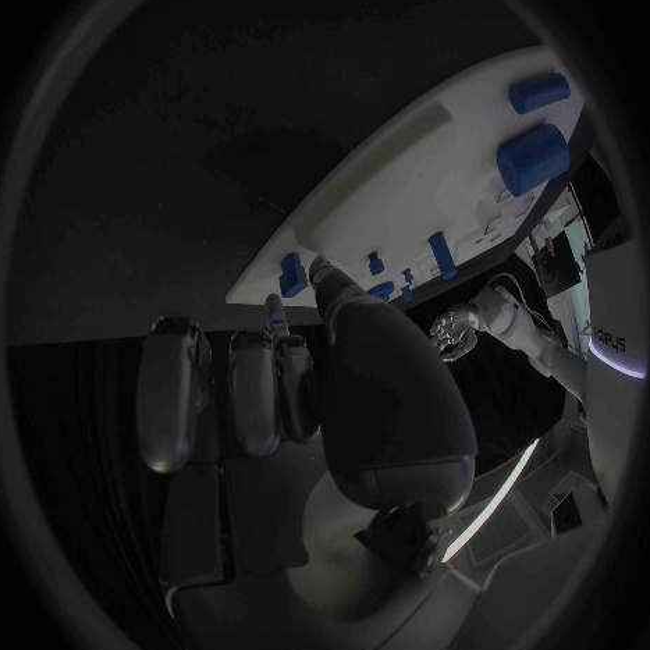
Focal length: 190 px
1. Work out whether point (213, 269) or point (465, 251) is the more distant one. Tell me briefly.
It would be point (465, 251).
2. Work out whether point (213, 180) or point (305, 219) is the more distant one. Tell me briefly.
It would be point (305, 219).
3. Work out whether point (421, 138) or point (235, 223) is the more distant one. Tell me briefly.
It would be point (235, 223).
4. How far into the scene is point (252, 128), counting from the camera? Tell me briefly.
Looks like 0.065 metres.
